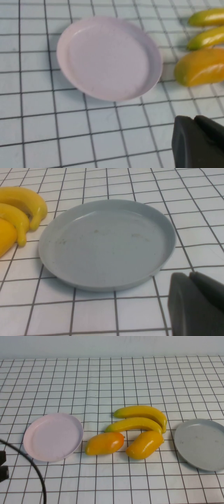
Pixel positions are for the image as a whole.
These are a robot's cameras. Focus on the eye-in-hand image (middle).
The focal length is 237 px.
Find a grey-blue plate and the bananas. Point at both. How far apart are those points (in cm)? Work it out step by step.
Grey-blue plate: at (108, 244), depth: about 35.1 cm
Bananas: at (9, 197), depth: about 43.8 cm
Gap across the image: about 19.8 cm
Depth gap = 43.8 - 35.1 = 8.7 cm
Total distance = sqrt(gap across the image^2 + depth gap^2) = sqrt(19.8^2 + 8.7^2) = 21.6 cm
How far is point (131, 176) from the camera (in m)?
0.51
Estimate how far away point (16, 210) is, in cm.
40.1
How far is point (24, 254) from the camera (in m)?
0.36
